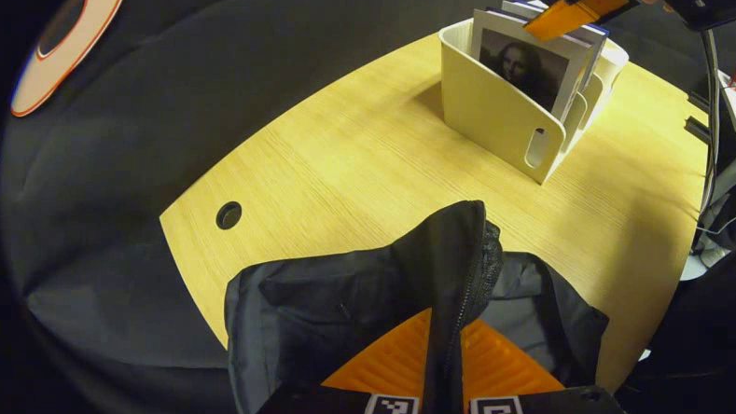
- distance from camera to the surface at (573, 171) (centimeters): 40.8
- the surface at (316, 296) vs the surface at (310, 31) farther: surface at (310, 31)
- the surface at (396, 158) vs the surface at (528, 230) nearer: surface at (528, 230)
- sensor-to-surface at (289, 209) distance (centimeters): 48.4
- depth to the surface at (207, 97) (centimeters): 44.8
